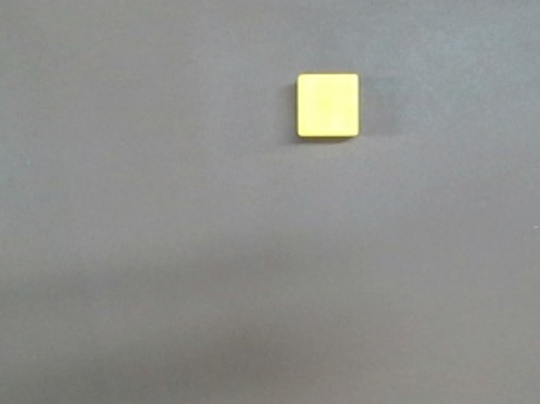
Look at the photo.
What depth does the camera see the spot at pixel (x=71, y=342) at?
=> 63.1 cm or so.
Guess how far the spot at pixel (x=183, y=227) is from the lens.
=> Around 61.1 cm.
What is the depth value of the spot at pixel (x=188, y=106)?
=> Looks like 60.1 cm.
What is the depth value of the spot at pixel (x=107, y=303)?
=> The camera is 62.4 cm from the spot at pixel (x=107, y=303).
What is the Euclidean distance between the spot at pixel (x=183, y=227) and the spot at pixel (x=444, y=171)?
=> Estimated: 23.8 cm.
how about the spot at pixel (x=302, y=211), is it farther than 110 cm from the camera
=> No.
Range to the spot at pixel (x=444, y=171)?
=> 58.3 cm, roughly.
